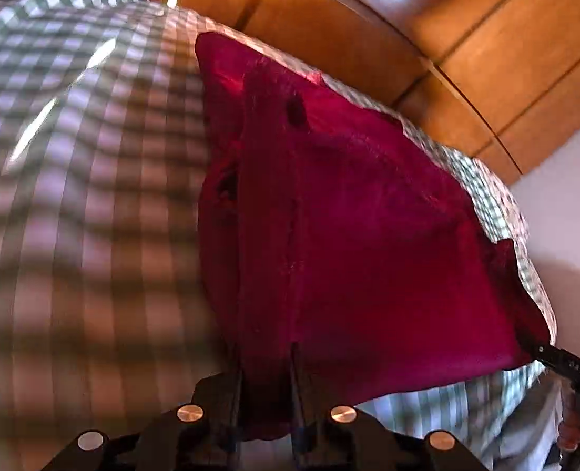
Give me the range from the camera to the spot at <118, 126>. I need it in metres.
0.177 m.

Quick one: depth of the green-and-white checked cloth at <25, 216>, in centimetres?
11.2 cm.

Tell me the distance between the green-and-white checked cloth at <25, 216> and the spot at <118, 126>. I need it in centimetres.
9.0 cm.

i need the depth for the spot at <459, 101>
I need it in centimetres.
65.2 cm.

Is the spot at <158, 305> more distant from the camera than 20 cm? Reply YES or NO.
NO.

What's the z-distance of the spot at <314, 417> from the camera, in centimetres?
7.0 cm.

